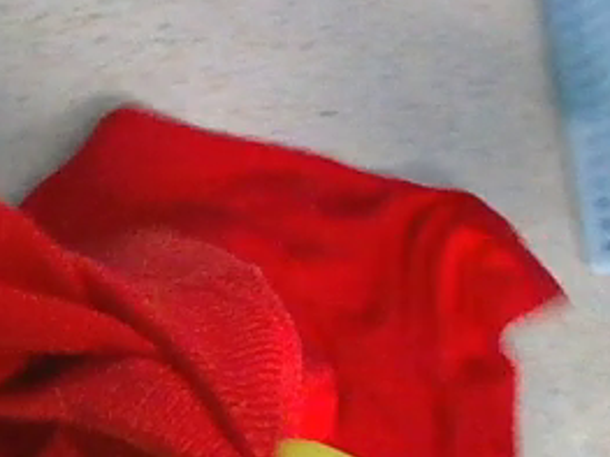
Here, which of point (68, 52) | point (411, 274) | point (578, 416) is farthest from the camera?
point (578, 416)

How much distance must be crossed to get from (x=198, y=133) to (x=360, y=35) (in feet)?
0.490

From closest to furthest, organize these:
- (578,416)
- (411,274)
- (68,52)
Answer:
(68,52), (411,274), (578,416)

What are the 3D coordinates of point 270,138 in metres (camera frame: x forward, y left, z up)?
(0.464, 0.018, 0.047)

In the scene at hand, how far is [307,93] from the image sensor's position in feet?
1.596

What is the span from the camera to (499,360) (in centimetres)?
51.1

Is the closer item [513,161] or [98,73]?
[98,73]

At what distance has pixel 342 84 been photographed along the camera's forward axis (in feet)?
1.659

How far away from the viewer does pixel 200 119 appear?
0.437 meters

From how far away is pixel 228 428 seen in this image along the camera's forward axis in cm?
8.8

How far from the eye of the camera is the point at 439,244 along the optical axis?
19.33 inches

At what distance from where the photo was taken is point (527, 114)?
0.618 m

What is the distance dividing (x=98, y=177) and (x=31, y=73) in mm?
55

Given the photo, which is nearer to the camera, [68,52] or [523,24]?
[68,52]

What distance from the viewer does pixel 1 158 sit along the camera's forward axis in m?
0.365

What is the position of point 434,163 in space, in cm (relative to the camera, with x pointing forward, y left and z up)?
(54.4, -7.7, 3.9)

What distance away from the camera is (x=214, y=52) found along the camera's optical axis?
45.1 centimetres

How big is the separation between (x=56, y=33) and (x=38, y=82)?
0.026 meters

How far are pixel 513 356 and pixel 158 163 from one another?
26.5 cm

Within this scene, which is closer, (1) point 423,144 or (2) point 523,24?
(1) point 423,144

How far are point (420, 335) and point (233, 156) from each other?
0.140m

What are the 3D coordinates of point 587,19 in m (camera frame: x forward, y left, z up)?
(0.626, -0.194, 0.144)
